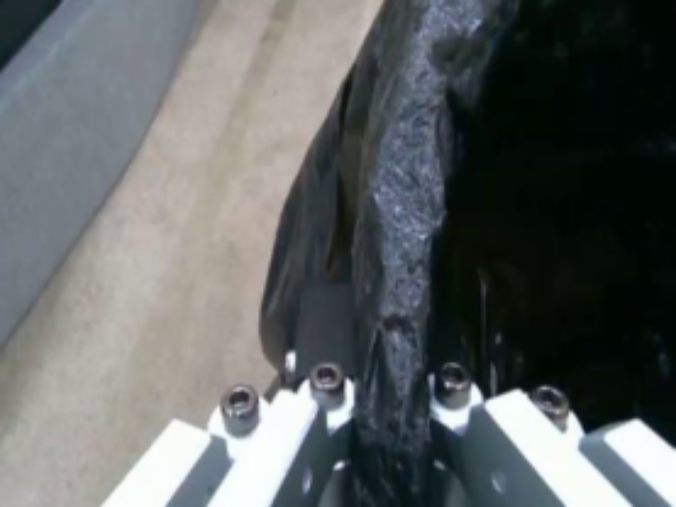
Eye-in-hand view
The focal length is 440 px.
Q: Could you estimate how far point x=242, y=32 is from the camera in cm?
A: Approximately 85.0cm
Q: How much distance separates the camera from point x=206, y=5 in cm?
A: Approximately 90.5cm
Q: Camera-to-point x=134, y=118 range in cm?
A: Approximately 66.1cm
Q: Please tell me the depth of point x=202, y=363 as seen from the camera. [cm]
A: Approximately 49.0cm
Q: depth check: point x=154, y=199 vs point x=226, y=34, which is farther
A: Point x=226, y=34
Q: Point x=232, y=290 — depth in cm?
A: Approximately 54.1cm
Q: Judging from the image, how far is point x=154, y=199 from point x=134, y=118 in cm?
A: Approximately 11.3cm
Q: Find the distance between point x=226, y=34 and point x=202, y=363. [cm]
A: Approximately 54.6cm
